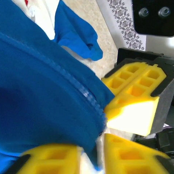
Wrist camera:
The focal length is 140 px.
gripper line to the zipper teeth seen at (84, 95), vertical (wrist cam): 3.4 centimeters up
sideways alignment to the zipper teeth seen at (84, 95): 0.5 centimeters left
